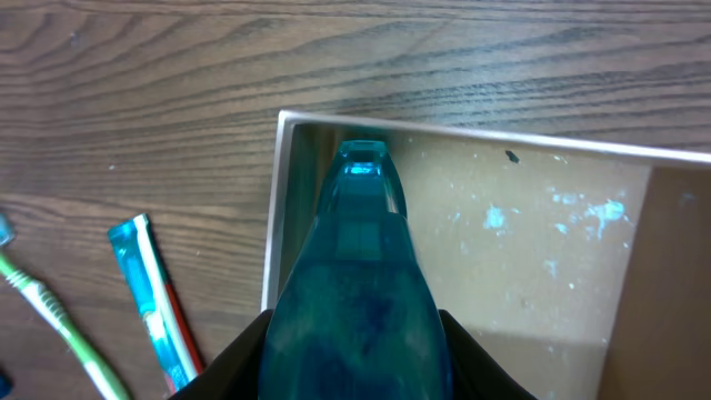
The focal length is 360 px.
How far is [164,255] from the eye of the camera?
0.245 m

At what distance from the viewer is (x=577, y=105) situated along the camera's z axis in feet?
0.665

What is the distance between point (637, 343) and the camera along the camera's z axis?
19.6cm

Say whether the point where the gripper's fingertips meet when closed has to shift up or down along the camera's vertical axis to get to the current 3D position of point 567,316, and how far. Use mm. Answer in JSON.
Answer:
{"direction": "down", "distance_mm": 37}

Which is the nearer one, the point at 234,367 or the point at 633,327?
the point at 234,367

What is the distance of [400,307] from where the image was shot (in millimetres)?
64

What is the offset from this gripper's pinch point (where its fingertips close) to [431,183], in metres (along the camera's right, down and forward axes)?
(0.048, -0.044, 0.121)

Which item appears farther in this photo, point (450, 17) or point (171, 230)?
point (171, 230)

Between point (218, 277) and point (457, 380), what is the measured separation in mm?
210

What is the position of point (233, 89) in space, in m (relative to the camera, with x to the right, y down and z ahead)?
(-0.074, -0.068, 0.224)

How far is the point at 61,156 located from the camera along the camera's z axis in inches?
9.61

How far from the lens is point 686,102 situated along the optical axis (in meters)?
0.196

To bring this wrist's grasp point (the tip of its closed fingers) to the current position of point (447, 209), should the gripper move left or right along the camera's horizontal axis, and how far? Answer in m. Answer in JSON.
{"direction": "right", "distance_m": 0.057}

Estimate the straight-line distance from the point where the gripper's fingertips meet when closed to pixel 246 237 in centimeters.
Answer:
15.8

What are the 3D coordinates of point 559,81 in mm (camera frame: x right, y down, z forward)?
(117, -66, 202)

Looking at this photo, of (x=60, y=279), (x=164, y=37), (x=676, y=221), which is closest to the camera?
(x=676, y=221)

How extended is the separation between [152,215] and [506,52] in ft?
0.801

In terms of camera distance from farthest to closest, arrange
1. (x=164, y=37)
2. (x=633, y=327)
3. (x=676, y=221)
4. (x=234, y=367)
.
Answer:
(x=164, y=37), (x=633, y=327), (x=676, y=221), (x=234, y=367)

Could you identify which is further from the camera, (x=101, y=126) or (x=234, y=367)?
(x=101, y=126)

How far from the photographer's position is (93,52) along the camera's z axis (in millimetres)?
232

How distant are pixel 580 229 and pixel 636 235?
3.0 centimetres

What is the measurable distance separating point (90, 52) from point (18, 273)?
16.3 centimetres

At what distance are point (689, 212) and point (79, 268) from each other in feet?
1.208

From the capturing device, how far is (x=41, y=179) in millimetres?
248

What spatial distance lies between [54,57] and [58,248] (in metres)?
0.131

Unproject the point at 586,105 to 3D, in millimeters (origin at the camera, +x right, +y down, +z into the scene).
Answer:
(132, -53, 202)

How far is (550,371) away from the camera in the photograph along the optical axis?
0.732 ft
